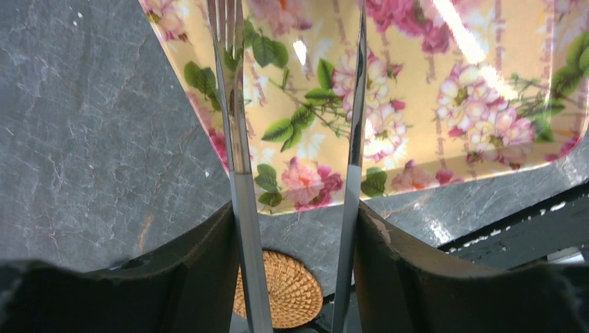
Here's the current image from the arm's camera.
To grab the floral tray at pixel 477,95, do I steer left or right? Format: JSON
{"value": "right"}

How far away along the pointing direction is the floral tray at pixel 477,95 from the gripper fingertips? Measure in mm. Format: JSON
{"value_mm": 60}

